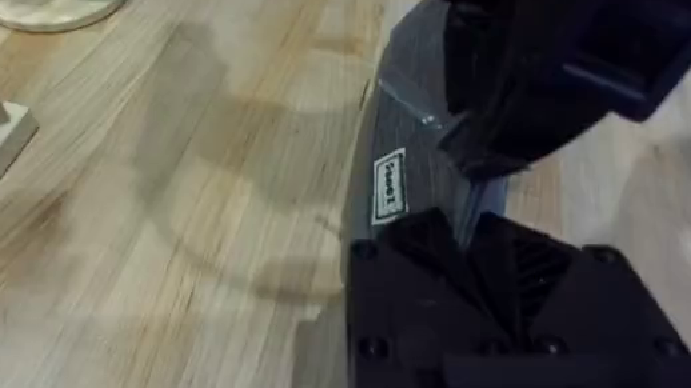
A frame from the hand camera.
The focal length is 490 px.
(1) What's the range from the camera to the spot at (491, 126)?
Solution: approx. 0.142 m
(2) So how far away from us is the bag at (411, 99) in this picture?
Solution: approx. 0.218 m
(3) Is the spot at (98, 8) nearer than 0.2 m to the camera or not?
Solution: no
